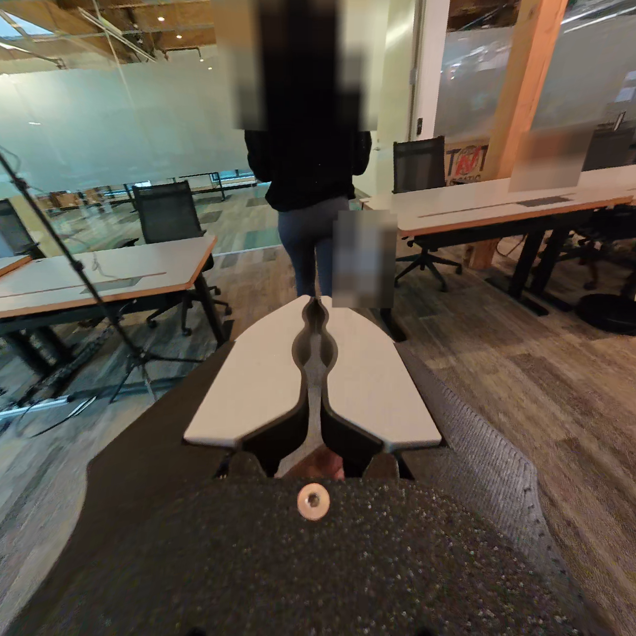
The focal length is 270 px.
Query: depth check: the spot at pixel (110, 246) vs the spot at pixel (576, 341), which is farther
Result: The spot at pixel (110, 246)
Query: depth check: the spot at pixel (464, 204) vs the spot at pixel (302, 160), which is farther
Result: The spot at pixel (464, 204)
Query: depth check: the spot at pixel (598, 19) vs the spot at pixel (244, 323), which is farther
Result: The spot at pixel (598, 19)
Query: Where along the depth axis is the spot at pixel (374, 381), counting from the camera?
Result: Approximately 0.08 m
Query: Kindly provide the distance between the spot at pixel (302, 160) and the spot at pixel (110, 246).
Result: Approximately 3.35 m
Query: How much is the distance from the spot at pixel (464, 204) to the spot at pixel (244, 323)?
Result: Approximately 1.71 m
